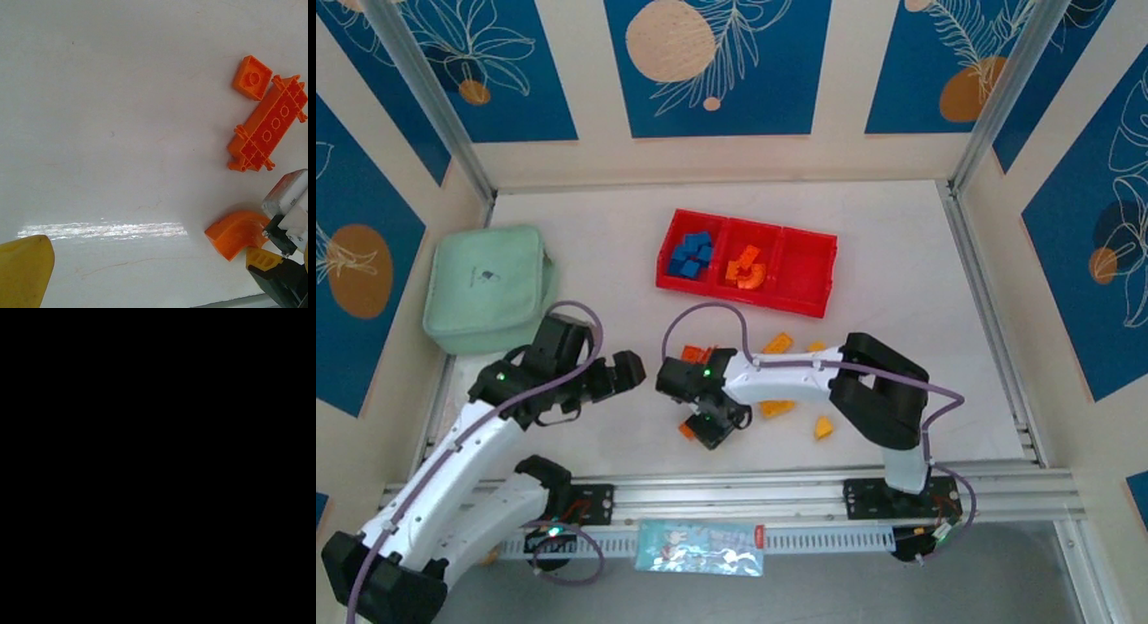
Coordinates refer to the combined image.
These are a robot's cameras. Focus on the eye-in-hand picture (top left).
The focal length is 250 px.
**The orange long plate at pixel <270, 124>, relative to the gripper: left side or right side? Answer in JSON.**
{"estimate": "right"}

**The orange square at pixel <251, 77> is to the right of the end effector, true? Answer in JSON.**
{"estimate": true}

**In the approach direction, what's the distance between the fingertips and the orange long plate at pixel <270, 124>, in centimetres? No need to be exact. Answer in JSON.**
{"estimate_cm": 16}

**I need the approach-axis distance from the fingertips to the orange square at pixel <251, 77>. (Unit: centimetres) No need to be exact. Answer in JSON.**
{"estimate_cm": 18}

